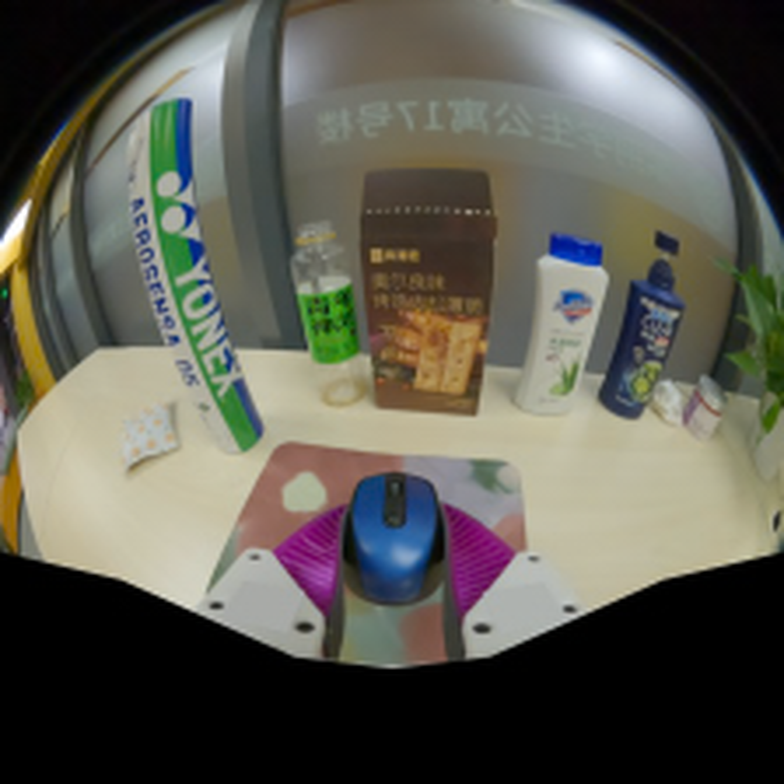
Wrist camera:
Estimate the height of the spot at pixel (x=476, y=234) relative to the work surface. About 200 mm
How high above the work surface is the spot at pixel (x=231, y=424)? About 44 mm
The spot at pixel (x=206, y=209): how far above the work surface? About 276 mm
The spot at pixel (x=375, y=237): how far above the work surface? About 197 mm
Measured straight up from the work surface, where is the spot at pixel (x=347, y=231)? About 173 mm
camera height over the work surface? About 239 mm
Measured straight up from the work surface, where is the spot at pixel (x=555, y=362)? About 74 mm
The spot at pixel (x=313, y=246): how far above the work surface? About 190 mm
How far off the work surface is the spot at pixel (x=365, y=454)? About 0 mm
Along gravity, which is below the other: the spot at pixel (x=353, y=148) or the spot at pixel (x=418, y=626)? The spot at pixel (x=418, y=626)
